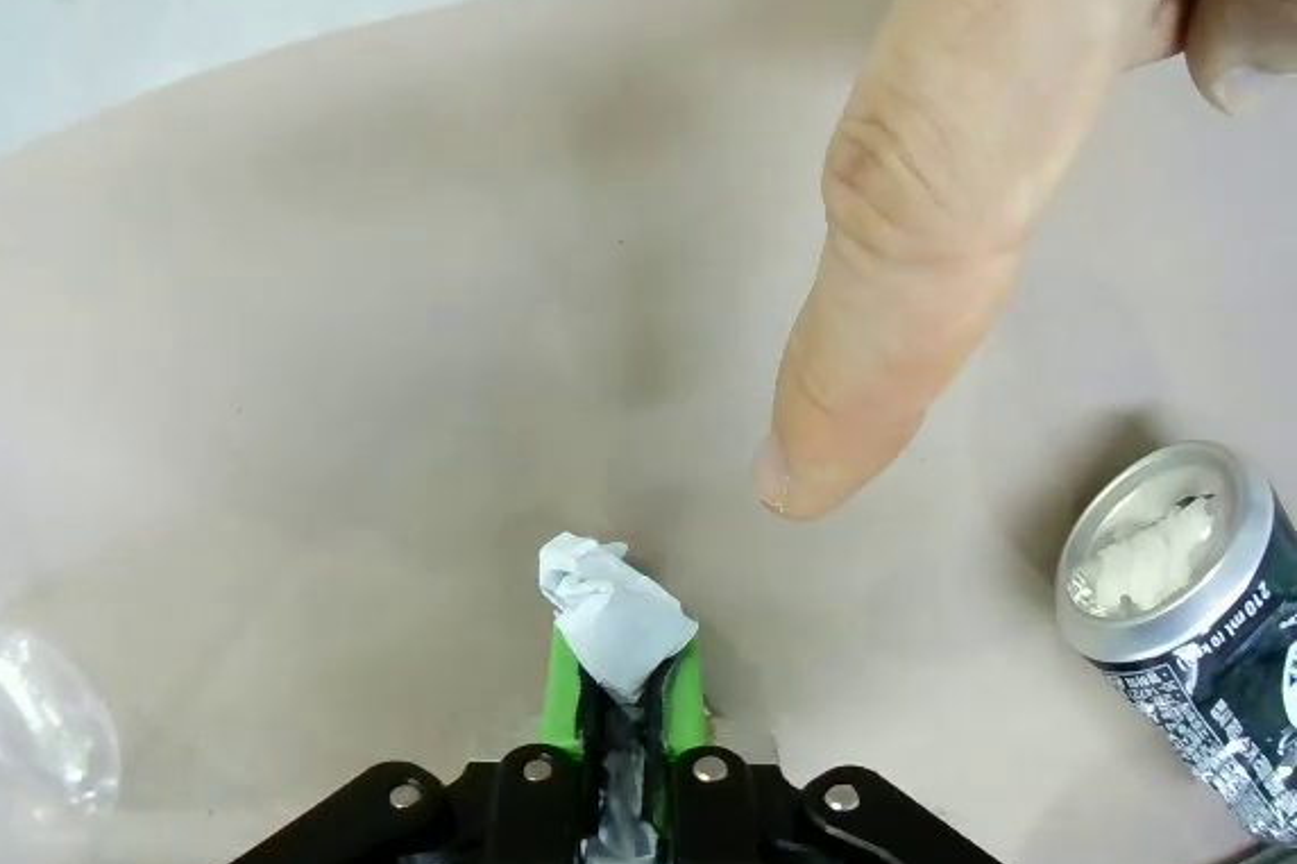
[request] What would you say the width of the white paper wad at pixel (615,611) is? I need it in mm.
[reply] 18 mm, roughly.
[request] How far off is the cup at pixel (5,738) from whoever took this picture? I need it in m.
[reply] Estimated at 0.17 m.
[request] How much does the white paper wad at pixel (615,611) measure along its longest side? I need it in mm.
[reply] I make the white paper wad at pixel (615,611) about 30 mm.
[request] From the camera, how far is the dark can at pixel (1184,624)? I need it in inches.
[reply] Close to 4 in.
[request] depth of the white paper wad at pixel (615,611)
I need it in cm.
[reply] Roughly 14 cm.
